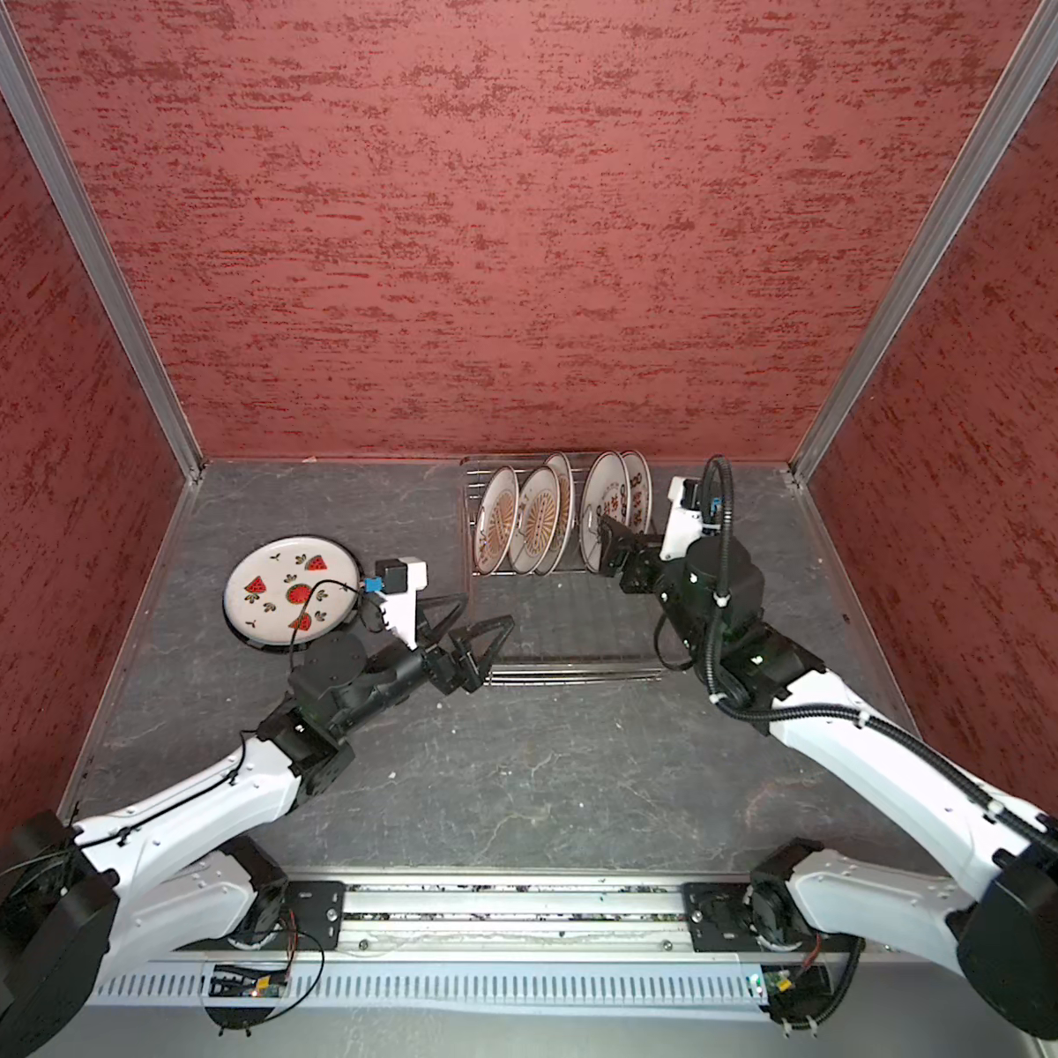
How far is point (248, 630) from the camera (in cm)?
96.6
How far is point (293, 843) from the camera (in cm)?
80.7
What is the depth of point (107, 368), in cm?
100.0
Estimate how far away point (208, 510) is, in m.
1.174
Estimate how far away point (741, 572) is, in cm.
57.4
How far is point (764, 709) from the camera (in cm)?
56.6
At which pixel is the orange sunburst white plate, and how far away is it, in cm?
(495, 525), 109.0 cm
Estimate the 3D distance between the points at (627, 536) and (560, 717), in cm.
34.8
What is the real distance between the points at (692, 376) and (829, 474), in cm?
35.3
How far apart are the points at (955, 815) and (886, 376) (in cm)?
83.3
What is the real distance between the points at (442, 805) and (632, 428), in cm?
75.4
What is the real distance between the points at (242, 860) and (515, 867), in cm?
33.1
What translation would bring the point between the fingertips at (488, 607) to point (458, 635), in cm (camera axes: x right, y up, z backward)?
-3.3, -1.5, 9.4
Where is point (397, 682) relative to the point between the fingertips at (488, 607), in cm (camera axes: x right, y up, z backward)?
-9.6, -6.8, 7.3
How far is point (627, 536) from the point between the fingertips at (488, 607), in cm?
17.6
